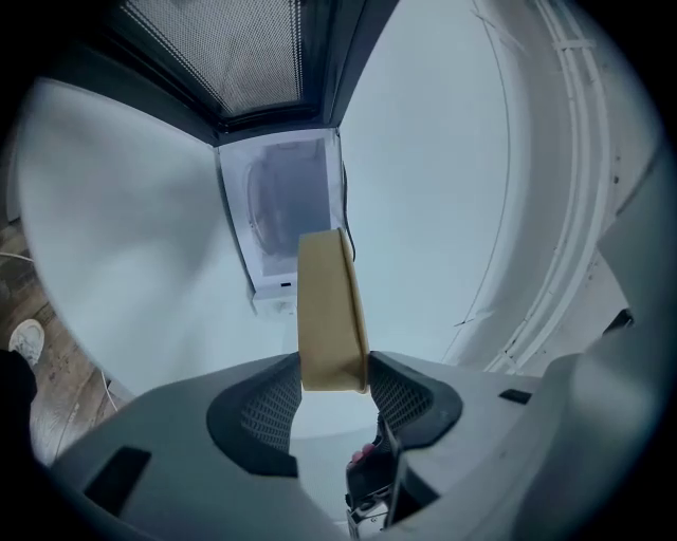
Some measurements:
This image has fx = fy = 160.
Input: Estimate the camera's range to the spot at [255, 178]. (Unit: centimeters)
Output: 29.7
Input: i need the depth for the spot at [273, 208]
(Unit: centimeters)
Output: 33.7
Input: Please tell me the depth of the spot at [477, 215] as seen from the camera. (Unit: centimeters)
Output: 80.4
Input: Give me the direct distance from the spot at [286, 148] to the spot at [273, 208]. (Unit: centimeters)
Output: 13.6
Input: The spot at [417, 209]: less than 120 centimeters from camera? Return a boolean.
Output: True
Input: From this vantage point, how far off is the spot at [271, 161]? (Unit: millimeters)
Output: 287
